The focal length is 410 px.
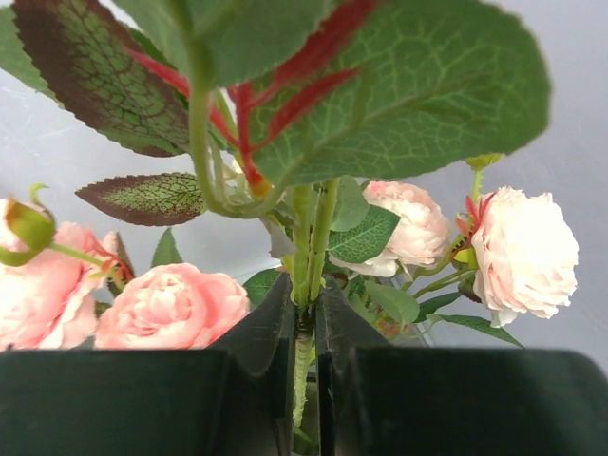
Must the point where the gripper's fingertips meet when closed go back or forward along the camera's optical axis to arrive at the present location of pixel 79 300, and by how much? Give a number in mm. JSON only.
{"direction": "forward", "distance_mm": 43}

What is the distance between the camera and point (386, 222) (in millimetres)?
231

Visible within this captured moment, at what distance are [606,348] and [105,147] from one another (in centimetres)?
48.2

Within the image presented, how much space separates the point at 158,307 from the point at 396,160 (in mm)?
149

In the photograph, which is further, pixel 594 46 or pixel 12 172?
pixel 12 172

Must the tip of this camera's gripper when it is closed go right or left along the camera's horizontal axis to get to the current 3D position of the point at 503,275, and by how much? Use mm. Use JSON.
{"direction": "right", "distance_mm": 96}

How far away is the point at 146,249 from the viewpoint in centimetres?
55.0

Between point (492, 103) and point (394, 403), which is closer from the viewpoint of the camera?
point (394, 403)

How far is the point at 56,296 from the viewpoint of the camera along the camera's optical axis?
0.19 metres

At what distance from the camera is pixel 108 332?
0.19 metres

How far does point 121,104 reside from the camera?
0.09 metres

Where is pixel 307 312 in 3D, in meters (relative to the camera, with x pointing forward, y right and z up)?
(0.107, 0.001, -0.022)

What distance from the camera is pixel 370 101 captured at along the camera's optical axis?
75 millimetres

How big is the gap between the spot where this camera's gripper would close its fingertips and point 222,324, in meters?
0.07

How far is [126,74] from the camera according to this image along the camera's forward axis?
8.3cm

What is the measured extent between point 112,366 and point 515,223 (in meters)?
0.20

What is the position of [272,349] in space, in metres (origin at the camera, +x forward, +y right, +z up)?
(0.077, -0.006, -0.023)

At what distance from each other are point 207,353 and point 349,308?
0.251ft

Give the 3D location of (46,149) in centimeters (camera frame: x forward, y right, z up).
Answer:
(39.8, -24.8, 7.5)

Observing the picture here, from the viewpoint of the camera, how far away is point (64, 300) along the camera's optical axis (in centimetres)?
19.2

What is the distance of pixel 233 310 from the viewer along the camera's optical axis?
20.9 cm

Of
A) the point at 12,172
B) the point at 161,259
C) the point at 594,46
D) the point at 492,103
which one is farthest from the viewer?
the point at 12,172

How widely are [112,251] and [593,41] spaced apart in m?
0.37

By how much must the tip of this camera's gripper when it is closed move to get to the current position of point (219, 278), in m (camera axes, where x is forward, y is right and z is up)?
(0.068, -0.044, -0.007)

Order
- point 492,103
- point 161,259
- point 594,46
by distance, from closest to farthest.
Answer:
point 492,103 < point 161,259 < point 594,46

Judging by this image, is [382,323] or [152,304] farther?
[382,323]
